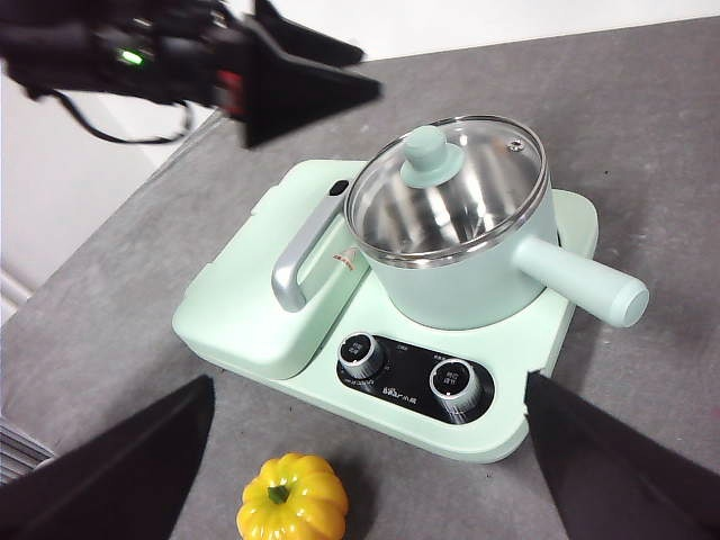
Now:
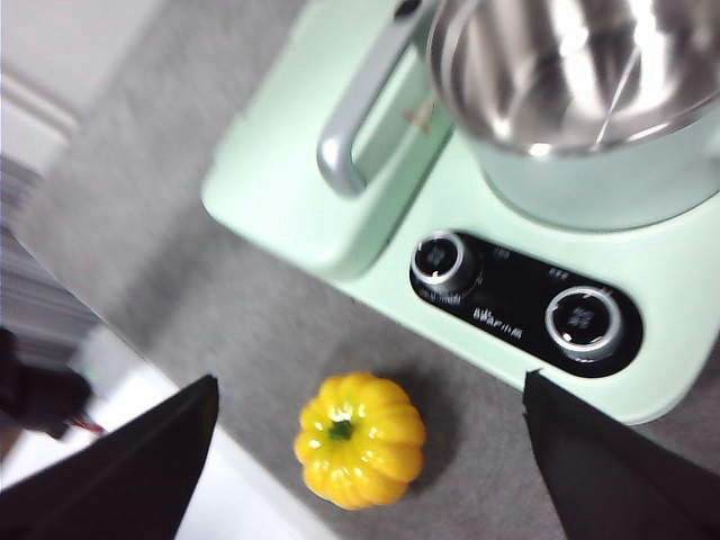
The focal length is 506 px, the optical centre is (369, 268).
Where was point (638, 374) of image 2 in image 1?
[492, 416]
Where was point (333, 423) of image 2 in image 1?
[271, 490]
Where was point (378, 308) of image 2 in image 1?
[312, 396]
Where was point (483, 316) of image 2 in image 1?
[389, 392]
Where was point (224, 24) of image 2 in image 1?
[194, 208]
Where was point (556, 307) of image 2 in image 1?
[435, 373]
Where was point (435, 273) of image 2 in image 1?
[355, 361]
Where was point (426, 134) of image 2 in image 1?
[351, 269]
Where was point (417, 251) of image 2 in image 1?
[342, 345]
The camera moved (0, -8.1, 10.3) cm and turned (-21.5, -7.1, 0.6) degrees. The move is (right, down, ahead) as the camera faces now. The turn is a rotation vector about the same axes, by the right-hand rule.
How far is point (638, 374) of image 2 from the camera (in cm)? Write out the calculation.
Match in image 1: (492, 416)
Lens distortion: small
Without the rotation = (492, 416) rotated by (21.5, 7.1, -0.6) degrees = (556, 222)
Disparity in y = 222 - 374 = -152 px
Pixels from centre = 222 - 268 = -46 px
Depth = (focal length * move down - pixels from centre * move ahead) / disparity = (506 * (-8.1) - (-46) * 10.3) / (-152) = (-4098.6 - (-473.8)) / (-152) = -3624.8 / (-152) = 23.8 cm
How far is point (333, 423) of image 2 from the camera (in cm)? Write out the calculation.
Match in image 1: (271, 490)
Lens distortion: small
Without the rotation = (271, 490) rotated by (21.5, 7.1, -0.6) degrees = (342, 286)
Disparity in y = 286 - 423 = -137 px
Pixels from centre = 286 - 268 = 18 px
Depth = (focal length * move down - pixels from centre * move ahead) / disparity = (506 * (-8.1) - 18 * 10.3) / (-137) = (-4098.6 - 185.4) / (-137) = -4284 / (-137) = 31.3 cm
